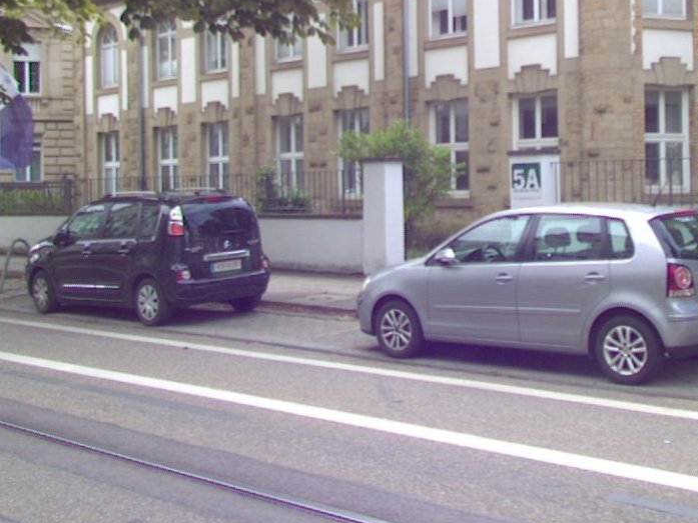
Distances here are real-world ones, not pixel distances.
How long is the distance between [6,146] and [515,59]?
14397mm

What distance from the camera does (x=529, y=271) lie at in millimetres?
8657

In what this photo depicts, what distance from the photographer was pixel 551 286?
8468mm

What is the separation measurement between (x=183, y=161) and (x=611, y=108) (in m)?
14.3

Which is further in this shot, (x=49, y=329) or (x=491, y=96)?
(x=491, y=96)

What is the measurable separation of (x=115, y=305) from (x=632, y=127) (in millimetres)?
11814

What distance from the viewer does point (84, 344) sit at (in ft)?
36.3

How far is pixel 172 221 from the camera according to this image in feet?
40.6

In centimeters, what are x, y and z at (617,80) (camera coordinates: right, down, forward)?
(553, -361, 2005)

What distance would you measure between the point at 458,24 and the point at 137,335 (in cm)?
1400

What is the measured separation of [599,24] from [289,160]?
10.0 m

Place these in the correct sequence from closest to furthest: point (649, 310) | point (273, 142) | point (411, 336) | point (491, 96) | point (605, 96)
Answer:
point (649, 310) < point (411, 336) < point (605, 96) < point (491, 96) < point (273, 142)

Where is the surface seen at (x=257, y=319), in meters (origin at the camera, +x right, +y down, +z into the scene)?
(-1.13, 0.70, 12.75)

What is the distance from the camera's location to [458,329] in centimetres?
919

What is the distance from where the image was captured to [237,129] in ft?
92.4

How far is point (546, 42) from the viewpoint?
21082 millimetres

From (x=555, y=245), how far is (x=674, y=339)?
1.41 m

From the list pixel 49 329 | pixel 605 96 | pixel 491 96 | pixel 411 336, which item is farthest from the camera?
pixel 491 96

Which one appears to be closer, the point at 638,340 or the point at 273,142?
the point at 638,340

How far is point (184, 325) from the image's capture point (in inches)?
496

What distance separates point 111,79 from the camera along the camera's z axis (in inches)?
1294

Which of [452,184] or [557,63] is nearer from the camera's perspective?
[452,184]

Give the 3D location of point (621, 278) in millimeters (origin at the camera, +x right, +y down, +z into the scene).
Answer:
(2221, 133, 8066)
